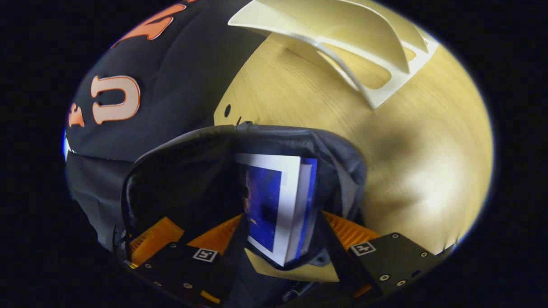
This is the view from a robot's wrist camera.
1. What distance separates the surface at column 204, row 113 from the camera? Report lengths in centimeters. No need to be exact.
Depth: 60cm.
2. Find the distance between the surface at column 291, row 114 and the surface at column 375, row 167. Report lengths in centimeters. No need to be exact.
Estimated: 16cm.
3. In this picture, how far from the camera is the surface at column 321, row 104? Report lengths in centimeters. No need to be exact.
Approximately 19cm.
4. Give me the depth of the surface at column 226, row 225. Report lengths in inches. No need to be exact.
Roughly 4in.
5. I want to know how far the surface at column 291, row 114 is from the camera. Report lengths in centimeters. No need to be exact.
23cm from the camera.
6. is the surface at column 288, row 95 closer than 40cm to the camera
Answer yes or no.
yes
